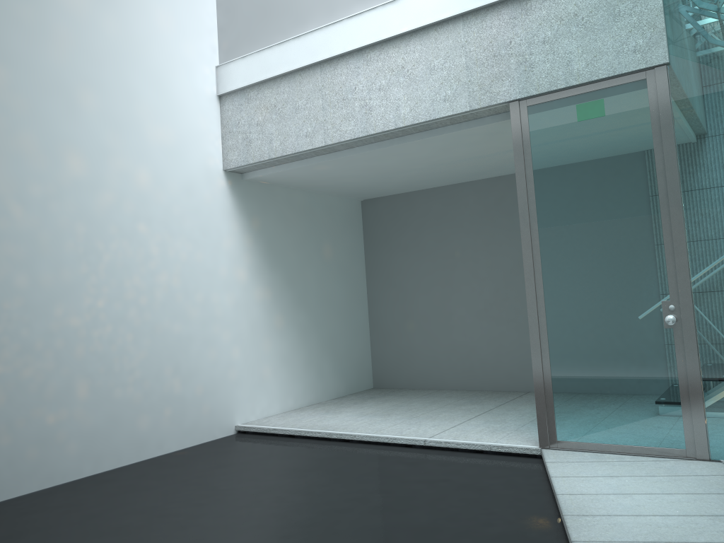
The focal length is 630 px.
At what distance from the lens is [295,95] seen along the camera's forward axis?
4701 mm

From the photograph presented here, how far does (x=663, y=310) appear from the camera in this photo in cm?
328

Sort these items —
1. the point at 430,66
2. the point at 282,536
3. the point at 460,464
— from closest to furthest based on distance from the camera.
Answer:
1. the point at 282,536
2. the point at 460,464
3. the point at 430,66

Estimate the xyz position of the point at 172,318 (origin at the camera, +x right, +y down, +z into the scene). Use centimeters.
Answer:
(-137, 50, 454)

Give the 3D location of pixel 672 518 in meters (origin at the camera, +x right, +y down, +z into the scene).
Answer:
(1.19, 1.03, 2.39)

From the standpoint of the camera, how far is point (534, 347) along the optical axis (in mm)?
3642

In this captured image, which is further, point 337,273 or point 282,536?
point 337,273

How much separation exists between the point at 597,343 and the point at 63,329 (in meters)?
3.16

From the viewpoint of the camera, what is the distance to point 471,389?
598 centimetres

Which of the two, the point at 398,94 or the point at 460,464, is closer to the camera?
the point at 460,464

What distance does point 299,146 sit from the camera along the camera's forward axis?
4664mm

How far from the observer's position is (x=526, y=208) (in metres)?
3.70

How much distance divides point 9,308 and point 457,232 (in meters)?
3.92

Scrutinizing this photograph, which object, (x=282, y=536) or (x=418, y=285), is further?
(x=418, y=285)

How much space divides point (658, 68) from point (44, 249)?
3661 millimetres

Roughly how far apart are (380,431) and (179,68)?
122 inches

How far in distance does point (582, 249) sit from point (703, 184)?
0.69m

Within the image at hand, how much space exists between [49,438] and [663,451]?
345 centimetres

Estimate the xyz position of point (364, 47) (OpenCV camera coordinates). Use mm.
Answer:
(17, -1408, 4352)

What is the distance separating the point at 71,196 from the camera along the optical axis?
398 centimetres

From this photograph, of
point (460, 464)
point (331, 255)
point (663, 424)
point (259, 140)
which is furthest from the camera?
point (331, 255)

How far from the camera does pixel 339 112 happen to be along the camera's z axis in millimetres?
4468

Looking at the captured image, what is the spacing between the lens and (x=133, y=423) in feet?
13.7
